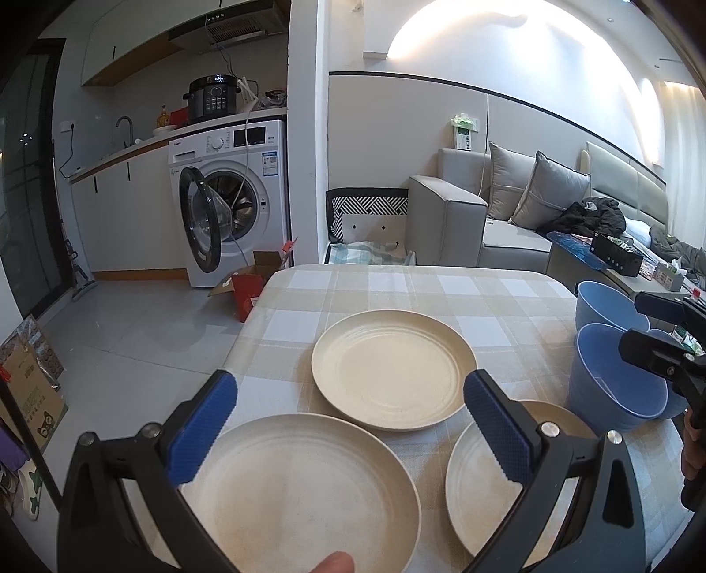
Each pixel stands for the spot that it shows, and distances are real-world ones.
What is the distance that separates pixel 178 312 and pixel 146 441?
139.3 cm

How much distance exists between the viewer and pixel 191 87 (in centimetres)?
90.3

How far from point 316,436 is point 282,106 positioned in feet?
4.28

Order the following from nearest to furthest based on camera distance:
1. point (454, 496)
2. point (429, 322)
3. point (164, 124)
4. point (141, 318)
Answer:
point (454, 496) → point (429, 322) → point (141, 318) → point (164, 124)

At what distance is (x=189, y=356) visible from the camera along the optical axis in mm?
926

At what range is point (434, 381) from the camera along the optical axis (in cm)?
30.6

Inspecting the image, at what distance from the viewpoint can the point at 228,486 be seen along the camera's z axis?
17.8cm

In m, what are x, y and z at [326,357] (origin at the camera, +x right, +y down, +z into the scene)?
(-0.030, 0.080, 0.328)

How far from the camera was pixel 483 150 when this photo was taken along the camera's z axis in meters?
1.45

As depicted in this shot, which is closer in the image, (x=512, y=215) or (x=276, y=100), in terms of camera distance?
(x=276, y=100)

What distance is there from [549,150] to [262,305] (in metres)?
2.14

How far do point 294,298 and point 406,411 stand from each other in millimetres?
280

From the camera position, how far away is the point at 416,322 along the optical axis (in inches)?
14.98

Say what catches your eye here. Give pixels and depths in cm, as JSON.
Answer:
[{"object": "worktop", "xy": [397, 291], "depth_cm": 49.3}]

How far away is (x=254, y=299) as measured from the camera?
1.05 meters

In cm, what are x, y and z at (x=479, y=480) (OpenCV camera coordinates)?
(11.8, 17.2, 18.3)

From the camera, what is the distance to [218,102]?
968mm
